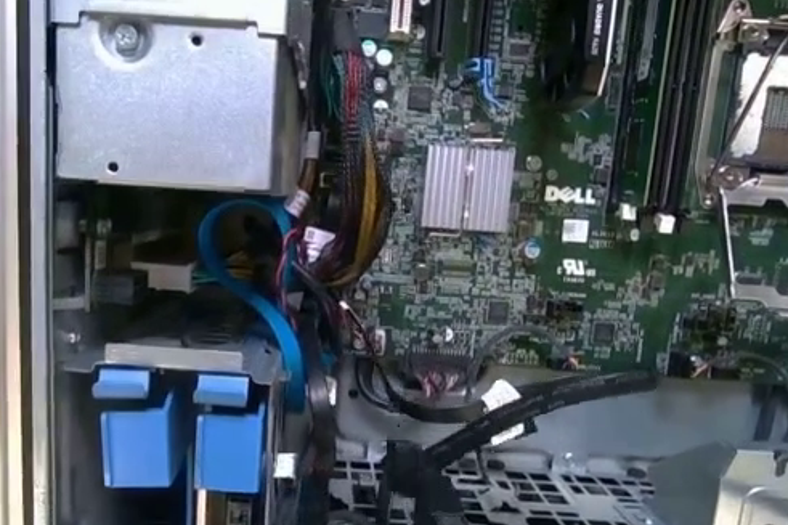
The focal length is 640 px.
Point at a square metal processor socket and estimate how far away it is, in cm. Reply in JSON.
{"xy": [772, 106], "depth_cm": 31.3}
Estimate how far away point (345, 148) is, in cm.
24.7
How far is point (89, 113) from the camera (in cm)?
17.8
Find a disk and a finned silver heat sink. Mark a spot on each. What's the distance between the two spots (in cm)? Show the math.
Disk: pixel (148, 434), depth: about 20.4 cm
Finned silver heat sink: pixel (467, 187), depth: about 31.5 cm
Gap in the image plane: about 16.2 cm
Depth gap = 31.5 - 20.4 = 11.1 cm
Straight-line distance = sqrt(gap in the image plane^2 + depth gap^2) = sqrt(16.2^2 + 11.1^2) = 19.6 cm
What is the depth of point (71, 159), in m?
0.180
